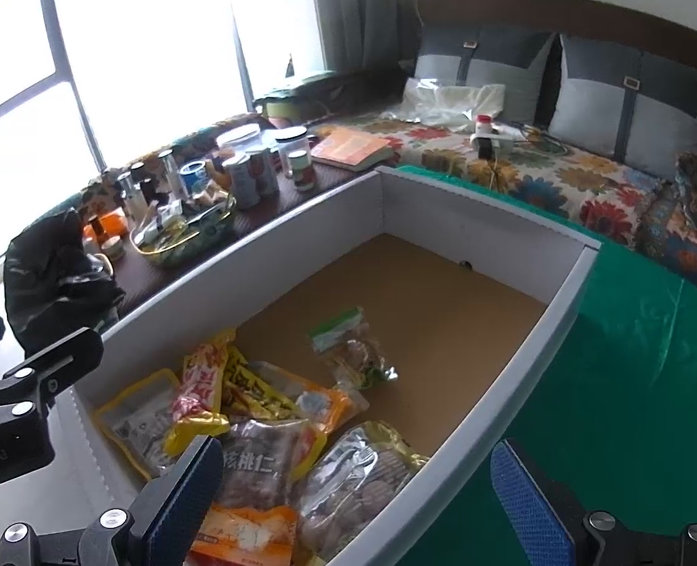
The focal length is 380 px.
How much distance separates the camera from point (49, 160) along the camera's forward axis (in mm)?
1986

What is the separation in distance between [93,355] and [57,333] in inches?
19.39

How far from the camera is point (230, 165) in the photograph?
79.6cm

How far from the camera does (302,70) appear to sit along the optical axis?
1694 mm

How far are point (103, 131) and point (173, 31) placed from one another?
93.7cm

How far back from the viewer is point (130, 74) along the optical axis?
2183mm

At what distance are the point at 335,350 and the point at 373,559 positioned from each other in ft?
0.79

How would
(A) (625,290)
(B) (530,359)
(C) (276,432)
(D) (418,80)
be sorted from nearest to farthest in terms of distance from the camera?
(B) (530,359), (C) (276,432), (A) (625,290), (D) (418,80)

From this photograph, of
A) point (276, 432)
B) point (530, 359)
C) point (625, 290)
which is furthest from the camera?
point (625, 290)

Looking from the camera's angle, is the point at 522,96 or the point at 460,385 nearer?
the point at 460,385

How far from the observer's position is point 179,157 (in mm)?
1186

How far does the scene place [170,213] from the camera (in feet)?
2.33

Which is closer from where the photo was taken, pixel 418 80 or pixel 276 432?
pixel 276 432

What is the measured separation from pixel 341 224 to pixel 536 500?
0.45 metres

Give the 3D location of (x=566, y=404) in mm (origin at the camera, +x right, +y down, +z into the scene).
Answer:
(205, 108, 300)

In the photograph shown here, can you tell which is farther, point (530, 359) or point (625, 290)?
point (625, 290)

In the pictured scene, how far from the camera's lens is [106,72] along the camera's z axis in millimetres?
2035

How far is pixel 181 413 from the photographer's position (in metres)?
0.28

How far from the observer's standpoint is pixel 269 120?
149.8 cm

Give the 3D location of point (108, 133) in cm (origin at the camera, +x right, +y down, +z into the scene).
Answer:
(-176.9, -118.8, 227.0)

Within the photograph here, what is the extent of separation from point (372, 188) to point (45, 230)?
0.62 metres

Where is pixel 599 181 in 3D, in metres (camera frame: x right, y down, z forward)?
(0.658, -0.295, 0.824)

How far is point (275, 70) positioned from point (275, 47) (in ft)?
0.70
